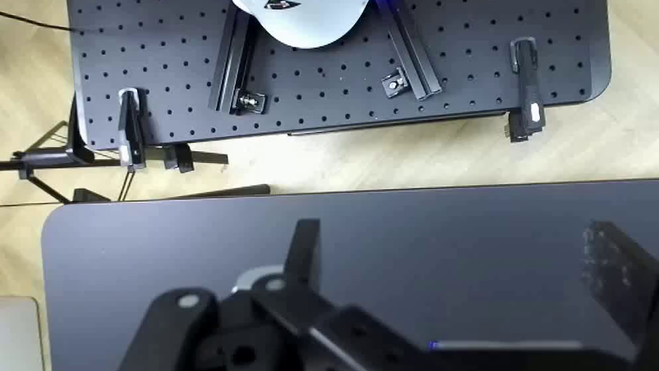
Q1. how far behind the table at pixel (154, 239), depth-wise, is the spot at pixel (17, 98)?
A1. 0.990 m

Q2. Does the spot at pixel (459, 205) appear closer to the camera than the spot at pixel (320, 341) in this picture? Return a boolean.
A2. False

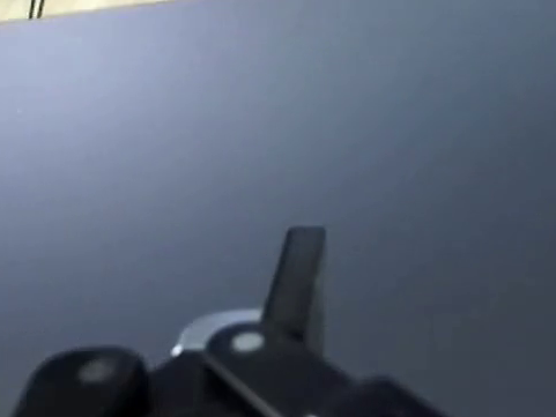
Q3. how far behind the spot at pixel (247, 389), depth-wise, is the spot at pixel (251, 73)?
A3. 0.527 m

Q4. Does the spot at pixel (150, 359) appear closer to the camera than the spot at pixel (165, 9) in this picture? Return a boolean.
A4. False

